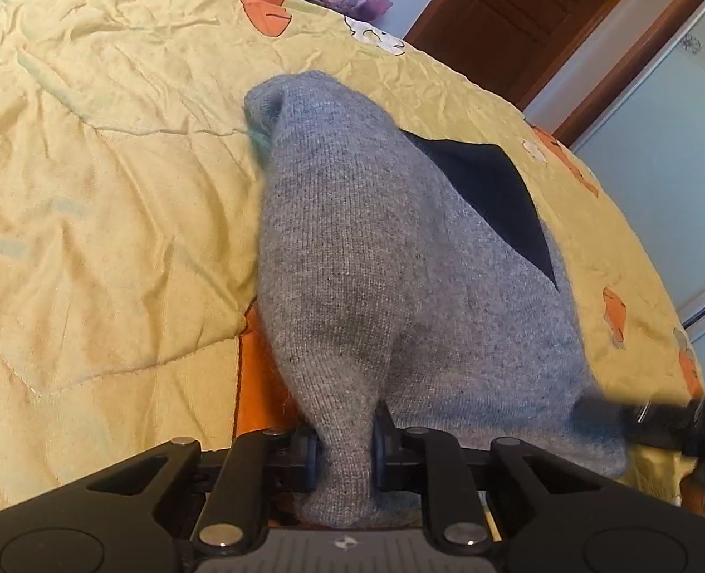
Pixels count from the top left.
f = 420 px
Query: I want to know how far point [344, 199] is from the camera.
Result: around 155 millimeters
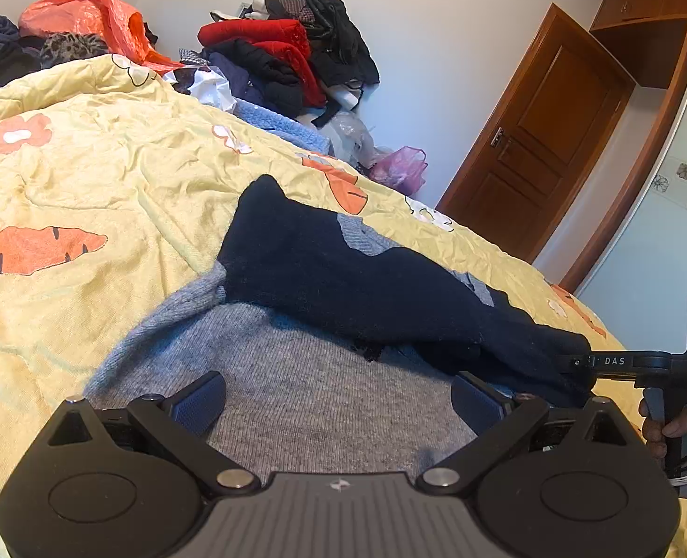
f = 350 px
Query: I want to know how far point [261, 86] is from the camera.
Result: around 1308 millimeters
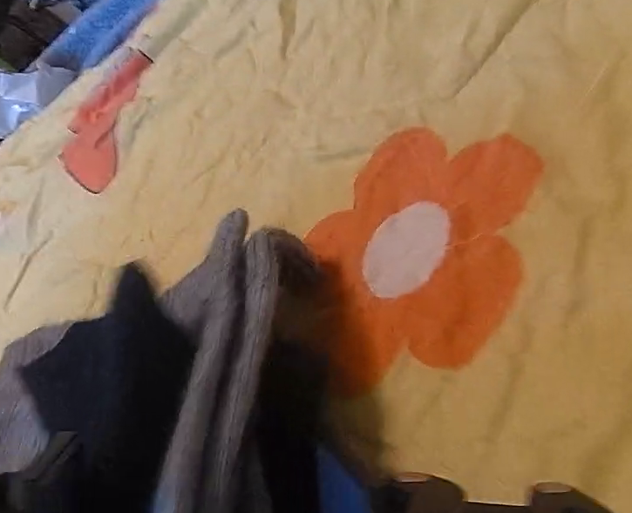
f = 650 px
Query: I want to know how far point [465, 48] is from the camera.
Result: around 226 millimeters
